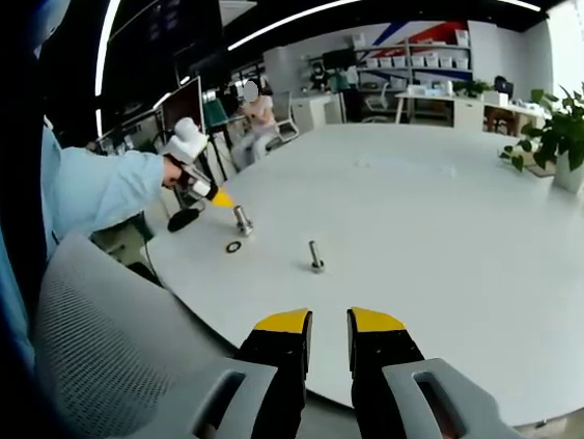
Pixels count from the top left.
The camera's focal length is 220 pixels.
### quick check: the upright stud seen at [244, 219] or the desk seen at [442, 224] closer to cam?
The upright stud seen at [244, 219] and the desk seen at [442, 224] differ in depth, and the closer of them is the desk.

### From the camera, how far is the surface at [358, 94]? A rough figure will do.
As far as I can tell, the surface at [358, 94] is 368 cm from the camera.

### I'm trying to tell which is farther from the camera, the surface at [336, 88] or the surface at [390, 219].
Seen from the camera, of the surface at [336, 88] and the surface at [390, 219] the further one is the surface at [336, 88].

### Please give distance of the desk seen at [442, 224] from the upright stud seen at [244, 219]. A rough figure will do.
The desk seen at [442, 224] and the upright stud seen at [244, 219] are 40 cm apart.

